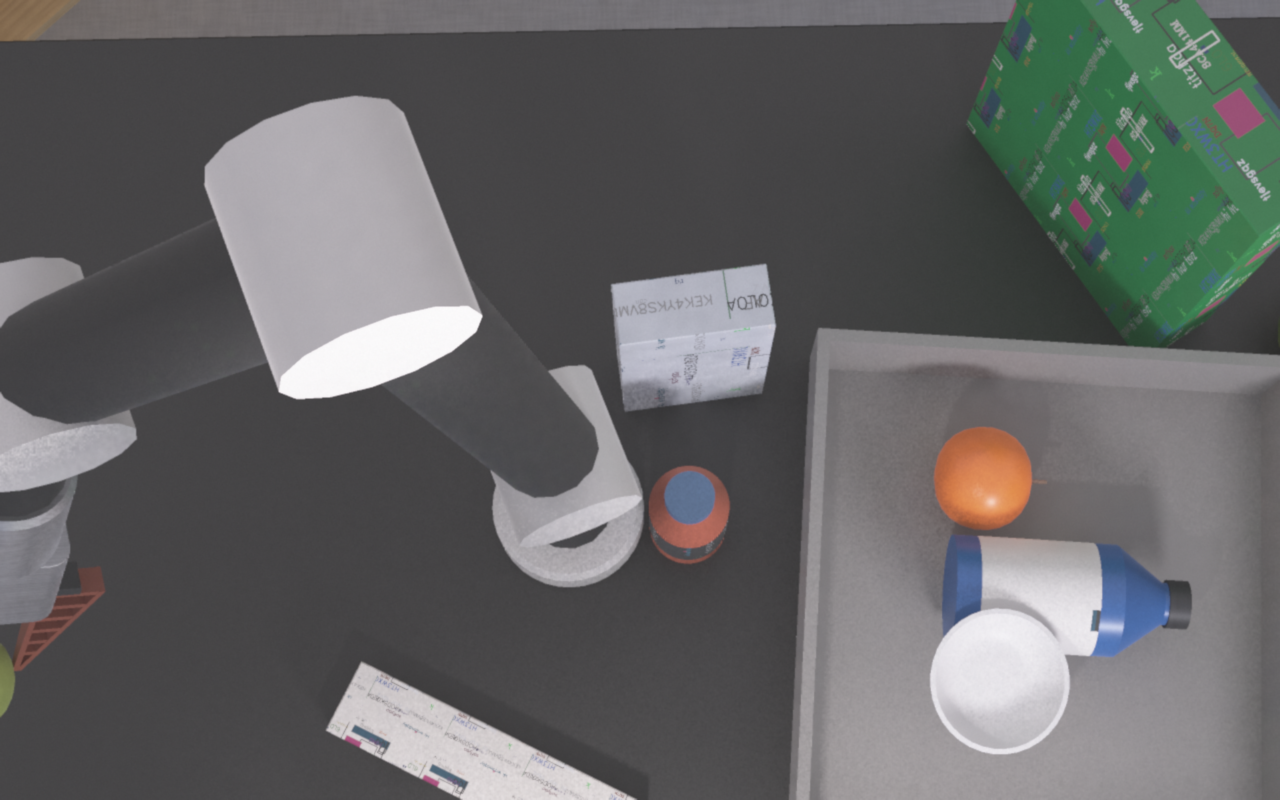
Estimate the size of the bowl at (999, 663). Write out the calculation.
Physical size: about 8.5 cm
Opposite edges: (999, 609), (999, 753)
Apparent size = 753 - 609 = 144 px
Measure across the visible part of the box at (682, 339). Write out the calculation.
Physical size: about 9.1 cm
Opposite edges: (617, 348), (774, 327)
Apparent size = sqrt((774 - 617)^2 + (348 - 327)^2) = 158 px
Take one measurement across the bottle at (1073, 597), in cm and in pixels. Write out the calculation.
Physical size: about 15.0 cm
Opposite edges: (943, 590), (1191, 605)
Apparent size = sqrt((1191 - 943)^2 + (605 - 590)^2) = 248 px
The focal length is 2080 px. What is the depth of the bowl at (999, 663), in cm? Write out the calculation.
Distance from the camera = focal length * physical size / apparent size = 2080 * 8.5 / 144 = 122.8 cm
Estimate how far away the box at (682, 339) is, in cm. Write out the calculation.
Distance from the camera = focal length * physical size / apparent size = 2080 * 9.1 / 158 = 119.8 cm
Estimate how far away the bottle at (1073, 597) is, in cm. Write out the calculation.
Distance from the camera = focal length * physical size / apparent size = 2080 * 15.0 / 248 = 125.8 cm
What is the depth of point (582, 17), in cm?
237.4
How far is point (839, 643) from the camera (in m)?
1.314
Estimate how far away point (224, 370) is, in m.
0.765
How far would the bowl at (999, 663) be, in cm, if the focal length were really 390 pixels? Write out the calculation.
Distance from the camera = focal length * physical size / apparent size = 390 * 8.5 / 144 = 23.0 cm
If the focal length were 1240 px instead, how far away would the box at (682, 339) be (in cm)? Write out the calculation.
Distance from the camera = focal length * physical size / apparent size = 1240 * 9.1 / 158 = 71.4 cm
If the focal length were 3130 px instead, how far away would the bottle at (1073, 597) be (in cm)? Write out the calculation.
Distance from the camera = focal length * physical size / apparent size = 3130 * 15.0 / 248 = 189.3 cm
